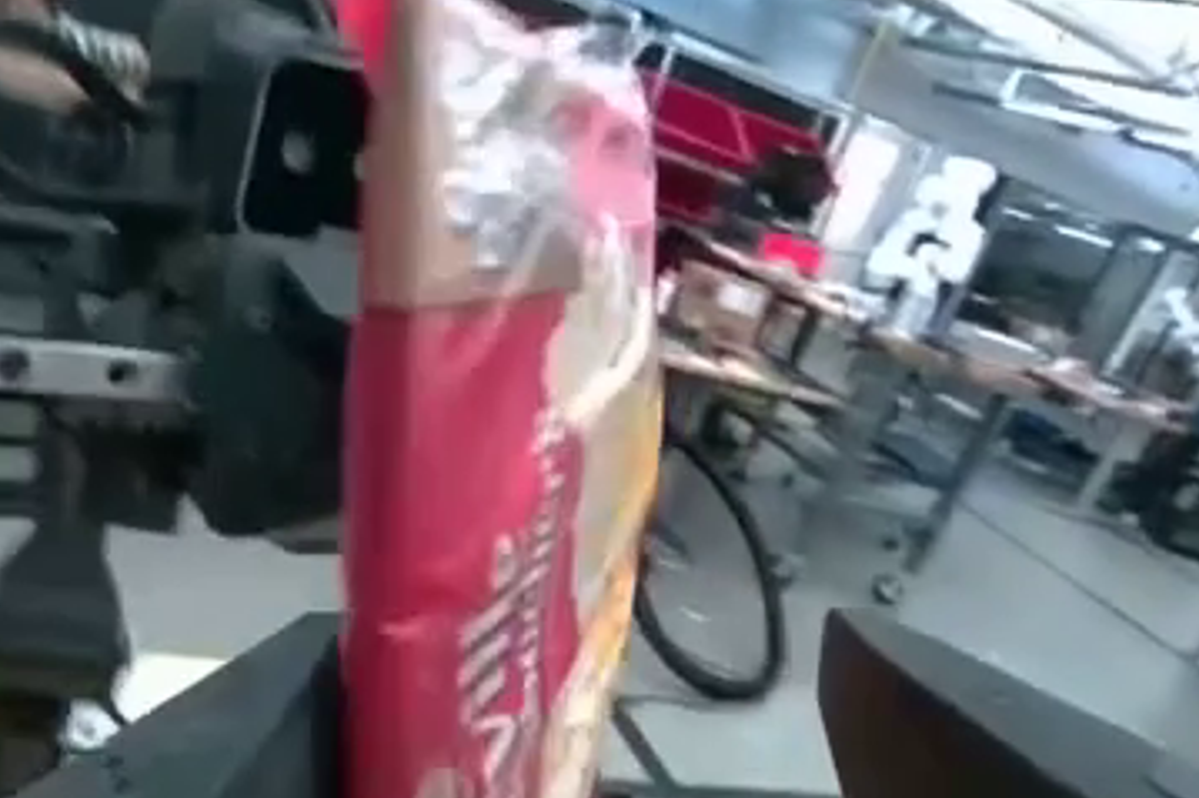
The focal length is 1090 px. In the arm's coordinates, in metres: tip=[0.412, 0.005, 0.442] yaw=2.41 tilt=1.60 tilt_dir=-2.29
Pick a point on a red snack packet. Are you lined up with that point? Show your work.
Red snack packet: pixel (505, 395)
Going straight down, the gripper lands at: (557, 704)
Offset right in the image ≈ -0.016 m
Offset up in the image ≈ -0.006 m (measured parallel to the ground, though from here the point appears above the landing spot)
Image right, in the arm's axes = (cos(yaw), sin(yaw)) = (cos(2.41), sin(2.41)) = (-0.744, 0.668)
Image up, in the arm's axes = (-sin(yaw), cos(yaw)) = (-0.668, -0.744)
Move = offset right × image right + offset up × image up = -0.016 × (-0.744, 0.668) + (-0.006) × (-0.668, -0.744) = (0.016, -0.006) m
Goal = tip + move = (0.412, 0.005) + (0.016, -0.006) = (0.428, -0.001) m
Distance to move = √(0.016² + (-0.006)²) = 0.017 m
Lined up (within 0.02 m)? 0.017 < 0.02, so yes
